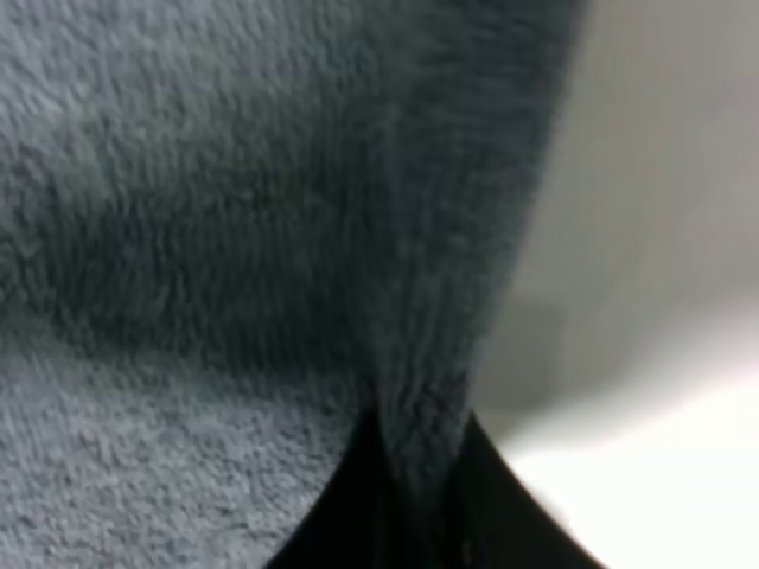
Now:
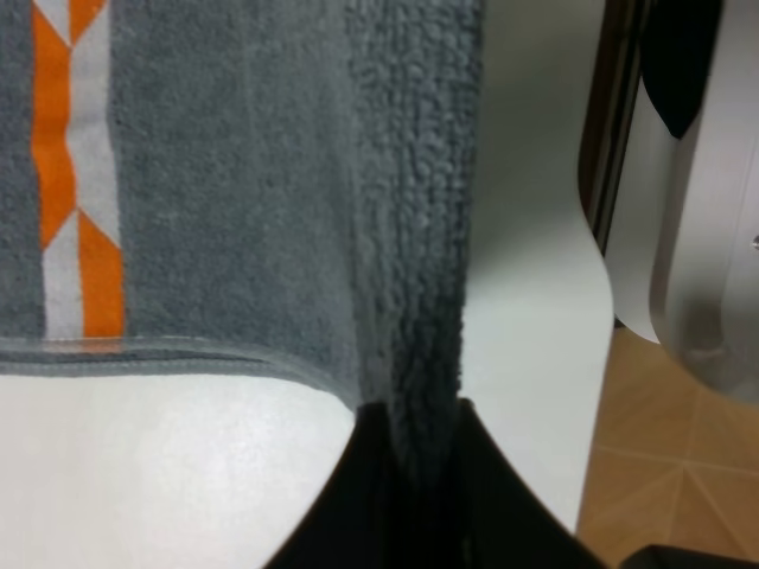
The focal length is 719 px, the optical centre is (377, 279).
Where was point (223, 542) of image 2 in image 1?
out of view
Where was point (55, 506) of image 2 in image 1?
out of view
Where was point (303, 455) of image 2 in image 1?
out of view
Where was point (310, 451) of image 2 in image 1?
out of view
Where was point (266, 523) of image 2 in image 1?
out of view
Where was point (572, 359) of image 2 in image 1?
out of view
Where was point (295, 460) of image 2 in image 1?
out of view
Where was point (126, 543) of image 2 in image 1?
out of view
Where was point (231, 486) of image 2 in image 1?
out of view
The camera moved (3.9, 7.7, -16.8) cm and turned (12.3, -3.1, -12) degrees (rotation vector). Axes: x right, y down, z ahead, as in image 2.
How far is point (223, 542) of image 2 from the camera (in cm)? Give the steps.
Match in image 1: out of view, so can't triangulate
Estimated depth ≈ 27.7 cm
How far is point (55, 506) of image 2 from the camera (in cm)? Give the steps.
Match in image 1: out of view, so can't triangulate
Estimated depth ≈ 28.1 cm
